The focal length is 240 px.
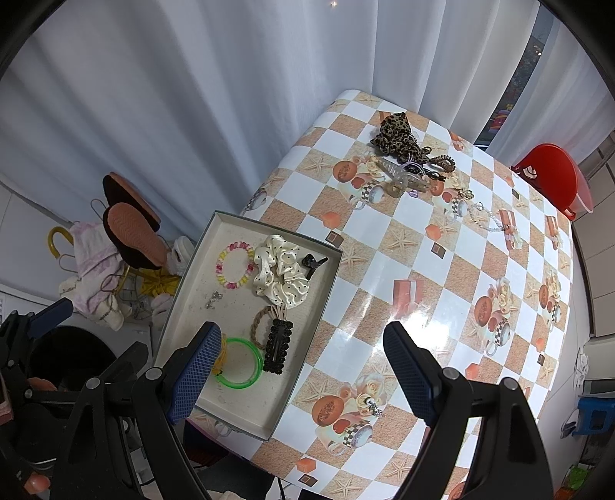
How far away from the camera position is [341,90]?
0.492 metres

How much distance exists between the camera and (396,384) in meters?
0.295

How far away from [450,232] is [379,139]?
0.215 metres

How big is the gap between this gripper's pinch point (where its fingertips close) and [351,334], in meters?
0.217

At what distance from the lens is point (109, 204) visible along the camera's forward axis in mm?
466

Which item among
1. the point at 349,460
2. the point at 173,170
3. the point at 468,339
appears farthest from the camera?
the point at 173,170

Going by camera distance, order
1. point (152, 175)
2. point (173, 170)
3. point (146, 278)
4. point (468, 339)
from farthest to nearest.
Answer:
point (146, 278), point (173, 170), point (152, 175), point (468, 339)

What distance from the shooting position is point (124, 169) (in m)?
0.428

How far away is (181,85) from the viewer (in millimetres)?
298

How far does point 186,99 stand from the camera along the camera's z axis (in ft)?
1.096

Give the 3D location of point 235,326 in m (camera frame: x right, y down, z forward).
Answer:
(-0.097, 0.094, 0.331)

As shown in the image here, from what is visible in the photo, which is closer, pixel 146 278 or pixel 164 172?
pixel 164 172

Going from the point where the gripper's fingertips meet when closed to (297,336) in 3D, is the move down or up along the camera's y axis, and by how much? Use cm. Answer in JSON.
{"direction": "down", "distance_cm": 6.8}

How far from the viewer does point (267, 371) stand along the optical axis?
0.308 metres

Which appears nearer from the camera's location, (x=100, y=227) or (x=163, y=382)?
(x=163, y=382)

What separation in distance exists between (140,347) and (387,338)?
0.153 metres

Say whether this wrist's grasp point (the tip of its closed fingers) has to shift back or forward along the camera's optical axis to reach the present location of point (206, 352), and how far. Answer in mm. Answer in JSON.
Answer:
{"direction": "back", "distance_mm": 30}

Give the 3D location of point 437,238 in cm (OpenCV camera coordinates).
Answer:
(23.2, -4.1, 35.3)

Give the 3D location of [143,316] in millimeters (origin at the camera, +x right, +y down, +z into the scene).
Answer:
(-704, 242, 871)

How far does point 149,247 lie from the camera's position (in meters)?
0.504

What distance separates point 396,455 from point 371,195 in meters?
0.438

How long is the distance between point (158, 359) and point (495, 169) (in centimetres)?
79.2

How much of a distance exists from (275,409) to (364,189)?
14.99 inches

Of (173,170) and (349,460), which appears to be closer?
(349,460)

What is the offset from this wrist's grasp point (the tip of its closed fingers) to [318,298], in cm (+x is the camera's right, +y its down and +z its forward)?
(2.3, 1.5, 20.8)

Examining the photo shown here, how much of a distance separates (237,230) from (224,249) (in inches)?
1.47

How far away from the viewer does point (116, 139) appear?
0.316 metres
